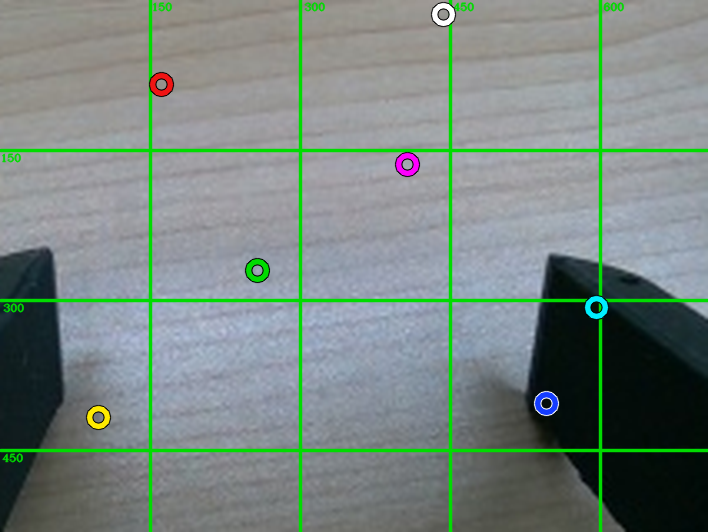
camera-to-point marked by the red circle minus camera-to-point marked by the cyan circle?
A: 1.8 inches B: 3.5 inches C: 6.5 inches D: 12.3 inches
A: 1.8 inches

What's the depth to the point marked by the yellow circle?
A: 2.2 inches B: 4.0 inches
B: 4.0 inches

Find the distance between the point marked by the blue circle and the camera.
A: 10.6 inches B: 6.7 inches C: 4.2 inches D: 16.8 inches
C: 4.2 inches

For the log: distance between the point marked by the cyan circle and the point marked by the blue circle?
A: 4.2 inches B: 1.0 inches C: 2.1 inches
B: 1.0 inches

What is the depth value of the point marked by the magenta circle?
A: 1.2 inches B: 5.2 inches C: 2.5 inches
B: 5.2 inches

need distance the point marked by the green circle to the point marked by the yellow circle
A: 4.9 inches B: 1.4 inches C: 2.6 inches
B: 1.4 inches

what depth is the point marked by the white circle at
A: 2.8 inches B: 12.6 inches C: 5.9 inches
C: 5.9 inches

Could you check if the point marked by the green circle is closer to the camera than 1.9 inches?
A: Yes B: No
B: No

